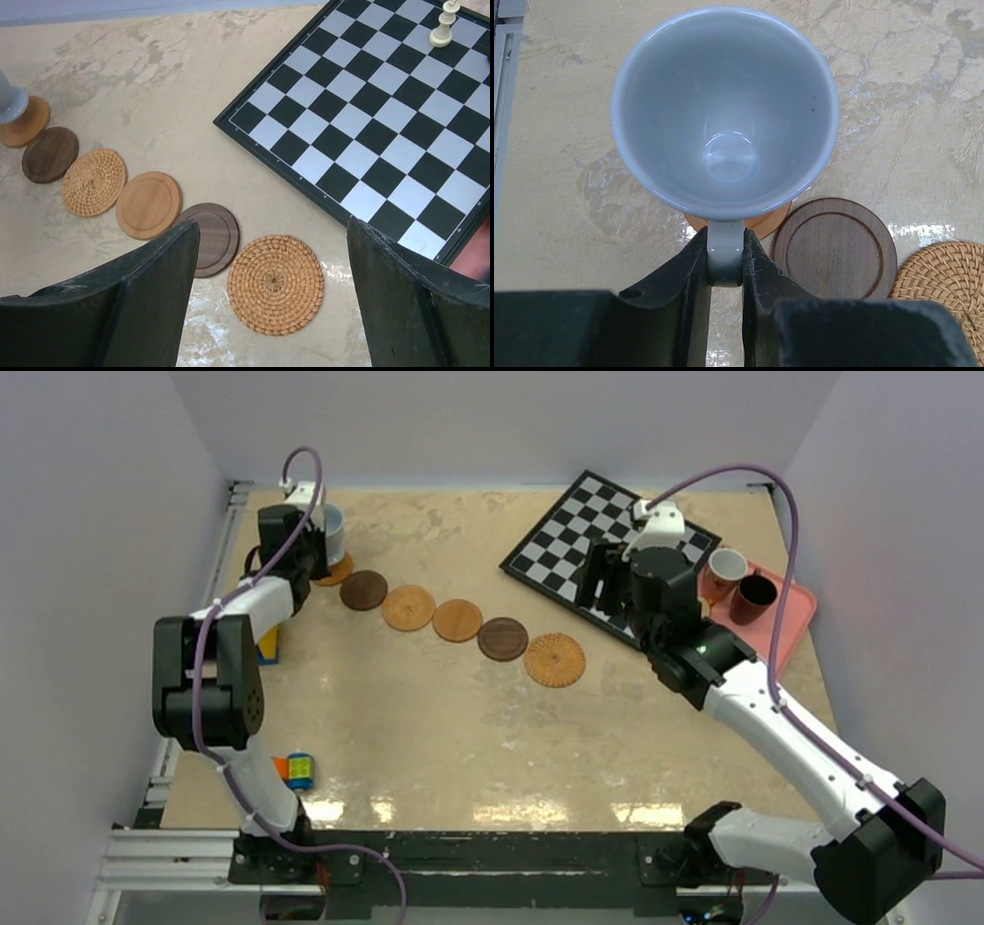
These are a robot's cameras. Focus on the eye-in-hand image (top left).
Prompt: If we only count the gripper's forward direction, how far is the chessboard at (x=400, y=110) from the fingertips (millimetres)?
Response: About 242 mm.

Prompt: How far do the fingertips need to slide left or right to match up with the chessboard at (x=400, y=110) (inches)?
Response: It's 5.8 in right.

